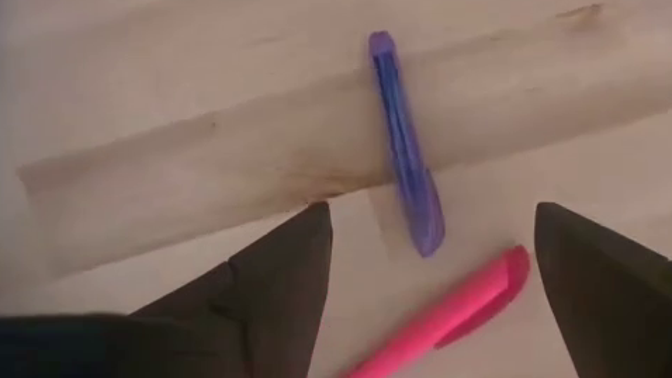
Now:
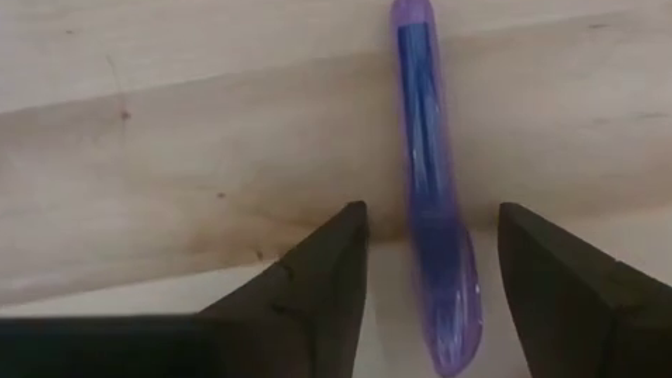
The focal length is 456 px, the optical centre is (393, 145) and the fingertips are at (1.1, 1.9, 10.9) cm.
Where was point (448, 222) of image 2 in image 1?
[417, 165]
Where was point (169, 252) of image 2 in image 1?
[247, 207]
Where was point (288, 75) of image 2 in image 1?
[311, 89]
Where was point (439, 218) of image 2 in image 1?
[411, 169]
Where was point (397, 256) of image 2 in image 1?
[390, 191]
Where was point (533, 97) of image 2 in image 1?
[462, 86]
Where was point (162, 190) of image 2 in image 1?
[241, 169]
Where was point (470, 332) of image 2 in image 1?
[437, 231]
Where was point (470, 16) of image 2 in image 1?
[419, 40]
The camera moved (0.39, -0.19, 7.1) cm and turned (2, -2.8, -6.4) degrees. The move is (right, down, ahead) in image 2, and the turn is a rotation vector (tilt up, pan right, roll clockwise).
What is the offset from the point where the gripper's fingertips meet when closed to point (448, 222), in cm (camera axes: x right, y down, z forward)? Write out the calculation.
Match in image 1: (417, 165)
Lens distortion: small
Corrected for the turn = (417, 165) rotated by (-2, 2.8, 6.4) degrees = (436, 185)
Parallax in y = 185 - 222 = -37 px
Pixels from centre = 185 - 145 = 40 px
Depth = (focal length * move down - pixels from centre * move ahead) / parallax = (456 * (-0.19) - 40 * 7.1) / (-37) = (-86.64 - 284) / (-37) = -370.64 / (-37) = 10.0 cm
Right of the camera = (x - centre x) * depth / focal length = (448 - 393) * 10.0 / 456 = 1.2 cm
Down from the camera = (y - centre y) * depth / focal length = (222 - 145) * 10.0 / 456 = 1.7 cm
Offset = (right, down, depth) - fingertips = (1.2, 1.7, 10.0) - (1.1, 1.9, 10.9) = (0.1, -0.2, -0.9) cm
Would the fingertips close on that exact spot? yes
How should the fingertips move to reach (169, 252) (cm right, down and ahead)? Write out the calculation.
Match in image 1: (247, 207)
Lens distortion: small
Corrected for the turn = (247, 207) rotated by (-2, 2.8, 6.4) degrees = (264, 207)
Parallax in x = 264 - 169 = 95 px
Pixels from centre = 264 - 393 = -129 px
Depth = (focal length * move right - pixels from centre * move ahead) / parallax = (456 * 0.39 - (-129) * 7.1) / 95 = (177.84 - (-915.9)) / 95 = 1093.74 / 95 = 11.5 cm
Right of the camera = (x - centre x) * depth / focal length = (169 - 393) * 11.5 / 456 = -5.6 cm
Down from the camera = (y - centre y) * depth / focal length = (252 - 145) * 11.5 / 456 = 2.7 cm
Offset = (right, down, depth) - fingertips = (-5.6, 2.7, 11.5) - (1.1, 1.9, 10.9) = (-6.7, 0.8, 0.6) cm
Would the fingertips close on that exact spot? no
